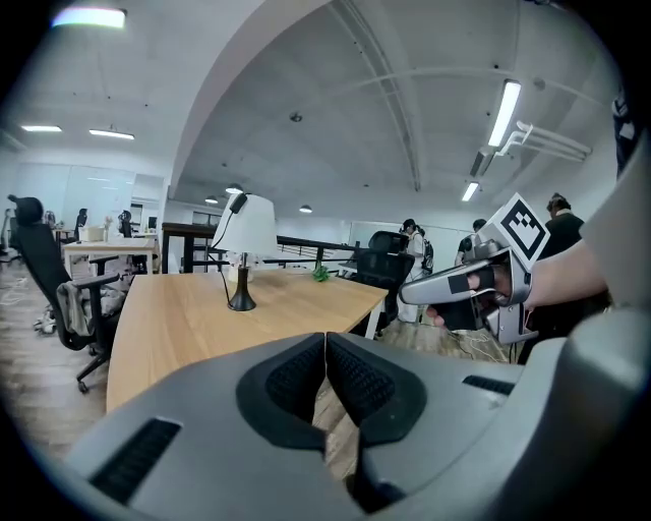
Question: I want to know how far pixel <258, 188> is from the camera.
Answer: That's 6.35 meters.

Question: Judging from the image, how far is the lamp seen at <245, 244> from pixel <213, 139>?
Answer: Around 5.16 meters, point to point.

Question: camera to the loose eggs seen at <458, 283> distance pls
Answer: I can't spot any loose eggs.

